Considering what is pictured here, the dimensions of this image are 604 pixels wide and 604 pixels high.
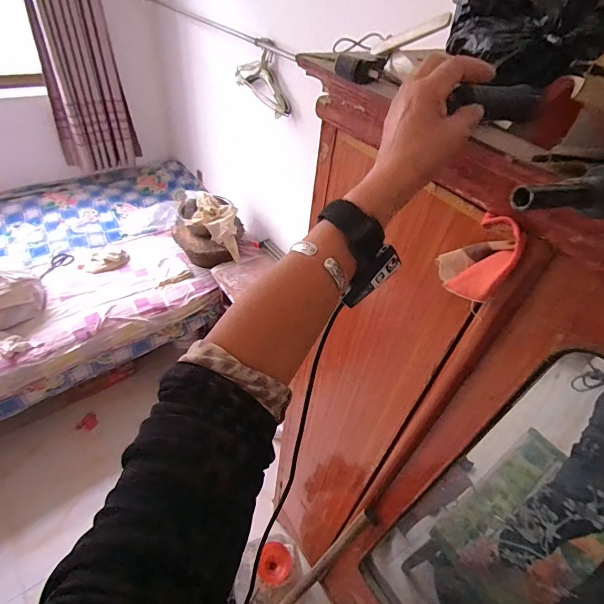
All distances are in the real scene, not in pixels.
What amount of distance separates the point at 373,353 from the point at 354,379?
102 mm

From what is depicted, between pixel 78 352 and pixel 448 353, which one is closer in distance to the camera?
pixel 448 353

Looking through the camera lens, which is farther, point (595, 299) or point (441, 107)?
point (595, 299)

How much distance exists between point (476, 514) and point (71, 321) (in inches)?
76.84

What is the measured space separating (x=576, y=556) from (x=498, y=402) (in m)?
1.370

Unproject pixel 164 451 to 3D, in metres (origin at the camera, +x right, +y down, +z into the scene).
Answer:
(-0.083, 0.090, 0.228)

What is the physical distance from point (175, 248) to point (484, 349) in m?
2.054

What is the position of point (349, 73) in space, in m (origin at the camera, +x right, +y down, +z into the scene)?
(0.056, -0.271, 0.445)

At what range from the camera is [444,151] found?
31.1 centimetres

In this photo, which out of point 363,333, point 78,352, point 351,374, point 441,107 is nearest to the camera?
point 441,107

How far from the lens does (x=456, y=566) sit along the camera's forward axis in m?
1.418

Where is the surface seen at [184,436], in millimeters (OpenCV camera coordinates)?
(-73, 84, 234)

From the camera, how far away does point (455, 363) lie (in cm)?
50.6

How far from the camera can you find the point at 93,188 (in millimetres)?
2534

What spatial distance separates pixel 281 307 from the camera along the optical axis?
291 mm

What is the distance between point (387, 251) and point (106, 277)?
1942 millimetres

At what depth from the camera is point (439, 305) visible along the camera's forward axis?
0.490 metres

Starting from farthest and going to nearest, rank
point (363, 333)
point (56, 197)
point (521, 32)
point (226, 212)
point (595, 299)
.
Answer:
point (56, 197), point (226, 212), point (363, 333), point (521, 32), point (595, 299)

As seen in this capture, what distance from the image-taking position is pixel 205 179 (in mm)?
2652

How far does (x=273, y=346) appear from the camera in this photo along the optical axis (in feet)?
0.943

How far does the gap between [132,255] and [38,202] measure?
2.647ft

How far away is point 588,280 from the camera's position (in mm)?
354

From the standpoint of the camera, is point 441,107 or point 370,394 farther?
point 370,394
